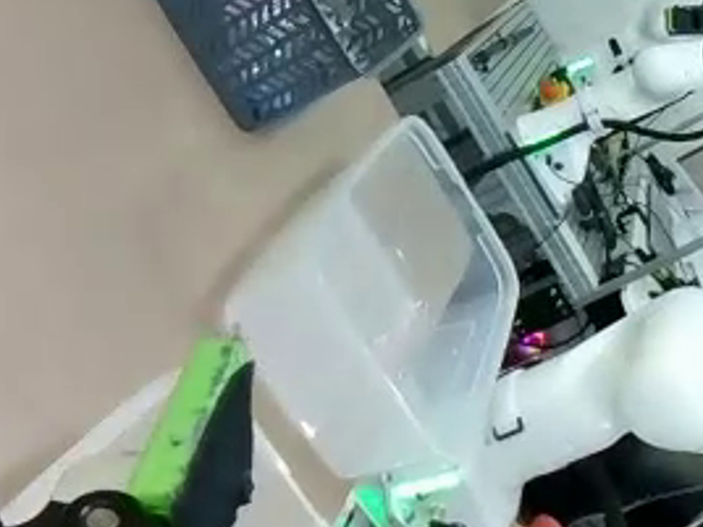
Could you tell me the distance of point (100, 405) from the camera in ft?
1.854

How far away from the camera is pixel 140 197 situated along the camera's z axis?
0.674m

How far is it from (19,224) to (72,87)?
13.4 cm

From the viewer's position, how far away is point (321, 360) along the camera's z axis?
0.706 m

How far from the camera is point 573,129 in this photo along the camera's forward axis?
2026 mm

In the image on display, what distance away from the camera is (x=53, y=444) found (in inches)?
20.57

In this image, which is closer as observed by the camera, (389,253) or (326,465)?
(326,465)

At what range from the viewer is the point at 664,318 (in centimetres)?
94.2

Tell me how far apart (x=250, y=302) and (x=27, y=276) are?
0.196 m

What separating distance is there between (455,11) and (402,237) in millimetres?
1328

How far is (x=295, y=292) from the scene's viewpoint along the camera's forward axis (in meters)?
0.694

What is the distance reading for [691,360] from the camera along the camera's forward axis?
0.885 metres

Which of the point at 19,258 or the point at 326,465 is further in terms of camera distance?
the point at 326,465

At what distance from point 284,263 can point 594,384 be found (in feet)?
1.276

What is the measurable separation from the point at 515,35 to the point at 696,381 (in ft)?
5.841

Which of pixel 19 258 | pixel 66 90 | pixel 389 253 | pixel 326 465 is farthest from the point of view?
pixel 389 253

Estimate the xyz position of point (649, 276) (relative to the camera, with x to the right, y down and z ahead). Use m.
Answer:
(0.682, 0.039, 2.120)

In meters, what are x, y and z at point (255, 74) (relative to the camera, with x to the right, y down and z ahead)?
(-0.081, -0.155, 0.777)

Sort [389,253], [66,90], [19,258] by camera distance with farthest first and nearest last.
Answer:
[389,253]
[66,90]
[19,258]

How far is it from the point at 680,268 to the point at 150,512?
2222 mm

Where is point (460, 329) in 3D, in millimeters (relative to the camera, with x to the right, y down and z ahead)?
(107, 66, 943)

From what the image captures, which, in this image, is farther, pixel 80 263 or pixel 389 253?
pixel 389 253

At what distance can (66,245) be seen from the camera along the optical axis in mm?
595
